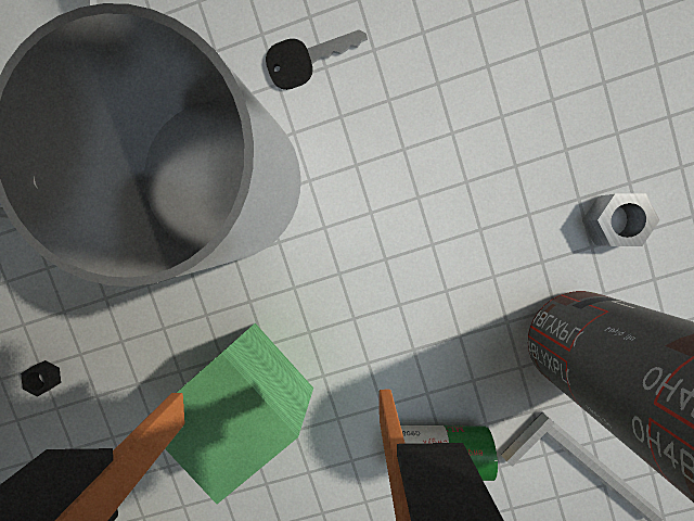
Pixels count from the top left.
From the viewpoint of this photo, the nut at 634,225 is 19 cm away.
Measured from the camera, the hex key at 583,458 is 20 cm away.
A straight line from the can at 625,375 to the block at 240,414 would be 15 cm long.
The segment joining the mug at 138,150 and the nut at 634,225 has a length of 26 cm.
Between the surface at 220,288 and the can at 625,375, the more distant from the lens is the surface at 220,288.
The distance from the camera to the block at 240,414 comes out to 16 cm.
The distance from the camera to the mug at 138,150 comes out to 19 cm.
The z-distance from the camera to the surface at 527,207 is 20 cm.
